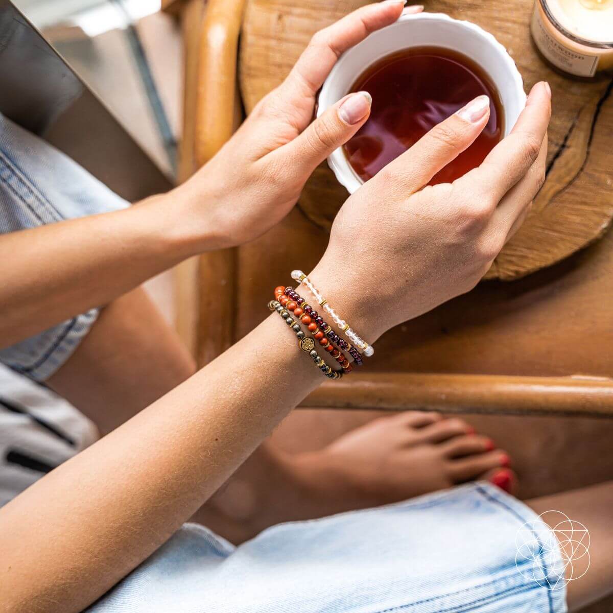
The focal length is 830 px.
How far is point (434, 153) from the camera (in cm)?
42.5
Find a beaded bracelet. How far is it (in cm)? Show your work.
Pixel: (333, 314)
Endpoints: (293, 270), (370, 355)
Size in the image = sqrt((370 - 293)^2 + (355 - 270)^2) = 115 px
Real size ≈ 6.2 cm
Distance from the camera = focal length * real size / size in the image = 830 * 6.2 / 115 = 44.7 cm
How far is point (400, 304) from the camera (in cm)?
45.1
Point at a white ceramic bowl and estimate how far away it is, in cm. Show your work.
Pixel: (422, 37)
Endpoints: (319, 97), (502, 48)
Size in the image = sqrt((502 - 319)^2 + (97 - 48)^2) = 189 px
Real size ≈ 10.5 cm
Distance from the camera = focal length * real size / size in the image = 830 * 10.5 / 189 = 46.1 cm
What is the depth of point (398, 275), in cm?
43.9
